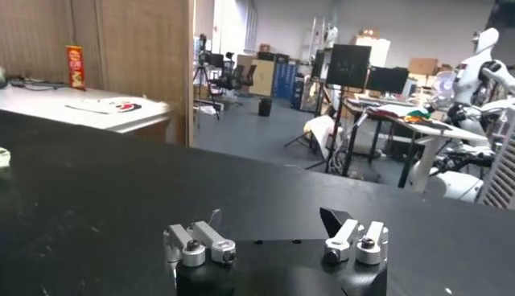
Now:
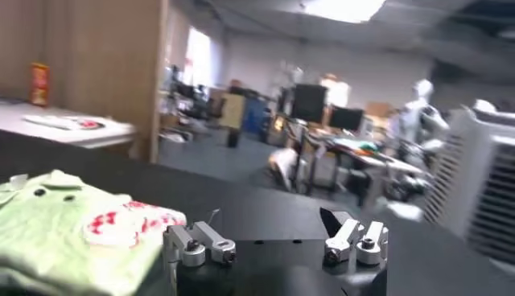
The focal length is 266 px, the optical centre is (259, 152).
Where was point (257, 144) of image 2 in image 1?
[290, 111]
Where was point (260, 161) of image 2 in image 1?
[294, 129]
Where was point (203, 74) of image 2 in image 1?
[231, 41]
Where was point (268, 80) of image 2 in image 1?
[299, 41]
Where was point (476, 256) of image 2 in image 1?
out of view
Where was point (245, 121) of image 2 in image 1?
[277, 88]
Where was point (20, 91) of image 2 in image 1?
[59, 74]
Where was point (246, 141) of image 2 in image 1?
[278, 108]
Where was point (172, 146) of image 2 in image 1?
[205, 118]
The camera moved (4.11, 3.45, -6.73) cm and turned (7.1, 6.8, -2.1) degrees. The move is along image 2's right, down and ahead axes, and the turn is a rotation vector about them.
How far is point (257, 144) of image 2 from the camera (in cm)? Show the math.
In image 1: (290, 111)
Lens distortion: small
Without the rotation = (290, 111) rotated by (-7.1, -6.8, 2.1) degrees = (259, 145)
Shift in x = 259 - 257 = 2 px, too small to triangulate
Depth by eye ≈ 646.8 cm
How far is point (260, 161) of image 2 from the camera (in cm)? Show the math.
In image 1: (294, 129)
Lens distortion: small
Without the rotation = (294, 129) rotated by (-7.1, -6.8, 2.1) degrees = (262, 163)
Shift in x = 262 - 260 = 2 px, too small to triangulate
Depth by eye ≈ 479.0 cm
